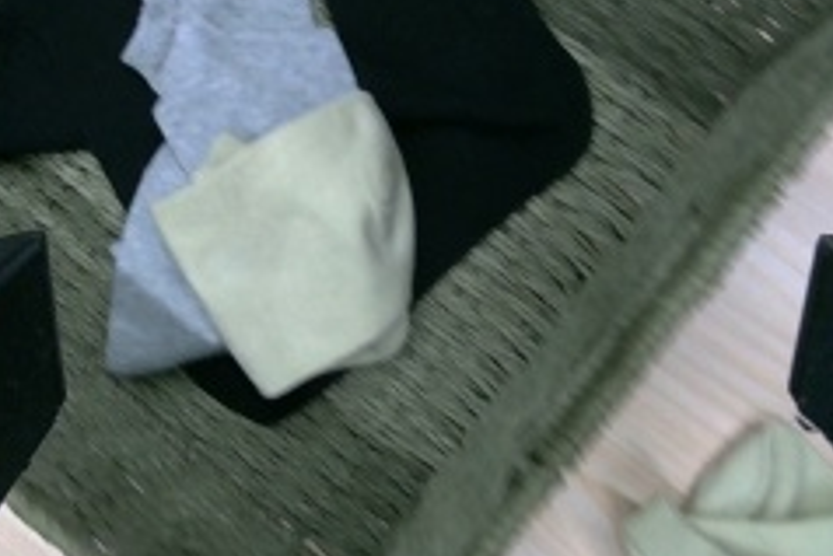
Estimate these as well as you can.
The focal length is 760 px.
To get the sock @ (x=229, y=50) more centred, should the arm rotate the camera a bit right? no
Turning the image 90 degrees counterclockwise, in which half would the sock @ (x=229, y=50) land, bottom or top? bottom
